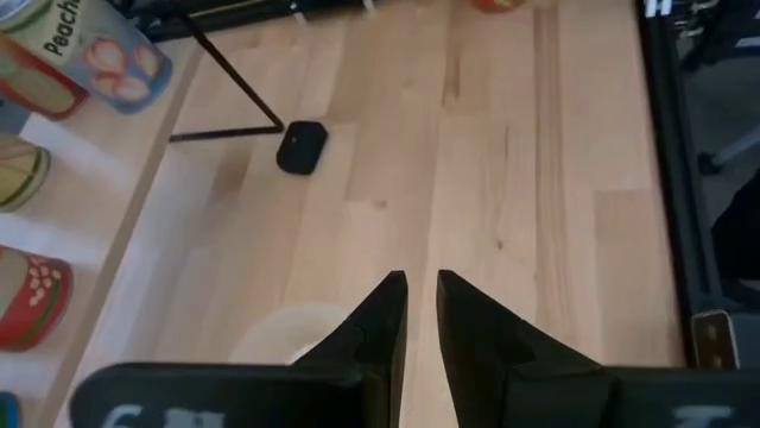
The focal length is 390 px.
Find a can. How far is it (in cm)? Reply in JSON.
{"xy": [75, 31], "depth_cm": 27.5}
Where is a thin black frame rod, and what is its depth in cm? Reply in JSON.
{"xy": [263, 130], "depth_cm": 49.3}
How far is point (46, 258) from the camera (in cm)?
27.2
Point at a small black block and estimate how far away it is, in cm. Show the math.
Position in the image: (304, 138)
Opposite edges: (292, 172), (311, 121)
Apparent span = sqrt((311 - 292)**2 + (172 - 121)**2) = 54 px
True span ~ 6.3 cm
Distance from the camera = focal length * true span / apparent span = 390 * 6.3 / 54 = 45.5 cm
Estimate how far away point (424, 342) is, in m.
0.328
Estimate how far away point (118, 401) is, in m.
0.036
